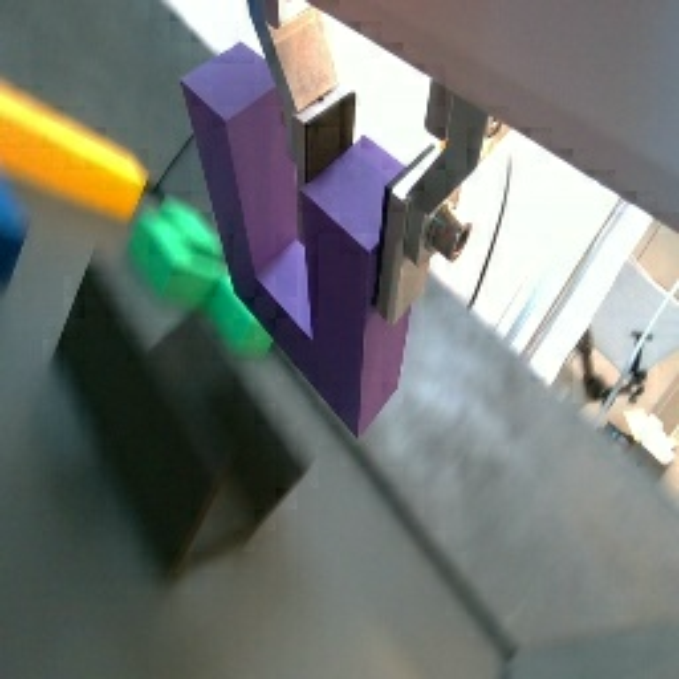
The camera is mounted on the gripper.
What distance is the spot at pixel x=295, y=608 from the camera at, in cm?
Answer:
21.6 cm.
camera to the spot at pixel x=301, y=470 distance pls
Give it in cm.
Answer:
24.1 cm.
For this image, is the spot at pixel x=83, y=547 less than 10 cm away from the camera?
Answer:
No.
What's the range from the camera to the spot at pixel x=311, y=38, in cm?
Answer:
12.4 cm.
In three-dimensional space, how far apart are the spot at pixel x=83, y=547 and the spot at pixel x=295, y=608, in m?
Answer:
0.104 m.
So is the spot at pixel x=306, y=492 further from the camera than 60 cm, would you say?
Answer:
No.
